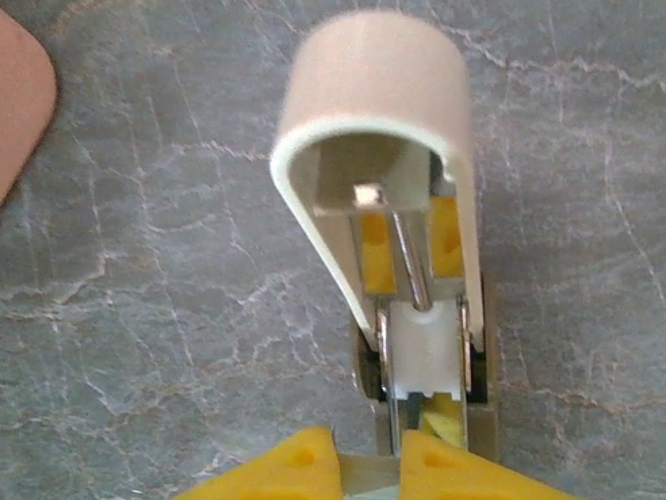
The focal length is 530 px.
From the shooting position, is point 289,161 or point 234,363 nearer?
point 289,161

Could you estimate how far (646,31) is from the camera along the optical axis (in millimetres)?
104

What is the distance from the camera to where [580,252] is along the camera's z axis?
4.31 inches

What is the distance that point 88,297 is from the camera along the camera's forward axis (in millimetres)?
144

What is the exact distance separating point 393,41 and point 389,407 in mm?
73

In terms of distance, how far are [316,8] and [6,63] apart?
7.0cm

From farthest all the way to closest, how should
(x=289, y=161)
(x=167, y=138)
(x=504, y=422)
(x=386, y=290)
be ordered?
(x=167, y=138) → (x=504, y=422) → (x=386, y=290) → (x=289, y=161)

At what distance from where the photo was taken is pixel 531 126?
0.111m

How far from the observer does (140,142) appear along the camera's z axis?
5.42 inches

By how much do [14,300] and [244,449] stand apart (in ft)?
0.250

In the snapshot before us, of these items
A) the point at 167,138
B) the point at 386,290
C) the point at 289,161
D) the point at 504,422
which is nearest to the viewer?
the point at 289,161

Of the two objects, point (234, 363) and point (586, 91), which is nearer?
point (586, 91)

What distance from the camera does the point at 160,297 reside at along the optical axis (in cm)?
13.8

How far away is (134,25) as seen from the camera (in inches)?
5.38

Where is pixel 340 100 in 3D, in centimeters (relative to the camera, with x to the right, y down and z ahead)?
(0.1, -1.4, 5.0)

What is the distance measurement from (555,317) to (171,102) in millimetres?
105

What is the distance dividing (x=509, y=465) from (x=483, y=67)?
3.50 inches

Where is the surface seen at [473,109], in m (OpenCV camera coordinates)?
(0.031, -0.031, 0.115)

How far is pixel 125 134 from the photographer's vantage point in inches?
5.47

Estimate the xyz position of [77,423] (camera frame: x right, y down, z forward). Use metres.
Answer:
(-0.069, 0.047, 0.147)

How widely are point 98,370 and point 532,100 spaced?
127 millimetres

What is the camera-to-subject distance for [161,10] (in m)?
0.134

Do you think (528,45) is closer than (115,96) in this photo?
Yes
